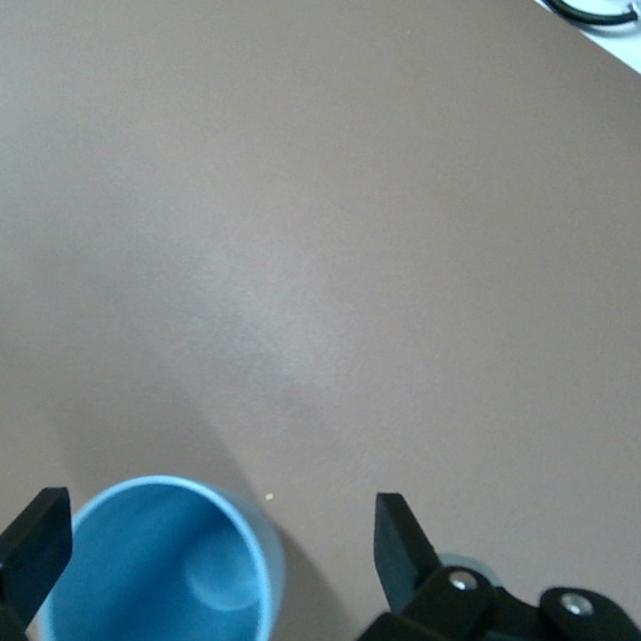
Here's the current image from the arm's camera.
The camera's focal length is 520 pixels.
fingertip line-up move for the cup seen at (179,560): 29 millimetres to the left and 64 millimetres down
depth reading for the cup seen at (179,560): 260 millimetres
